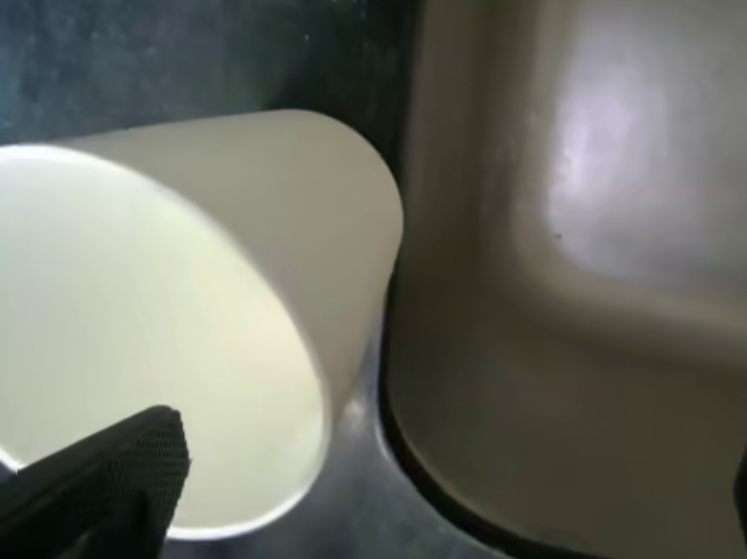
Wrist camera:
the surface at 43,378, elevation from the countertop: 0.078 m
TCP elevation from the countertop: 0.075 m
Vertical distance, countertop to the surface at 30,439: 0.081 m
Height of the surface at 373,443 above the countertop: 0.000 m
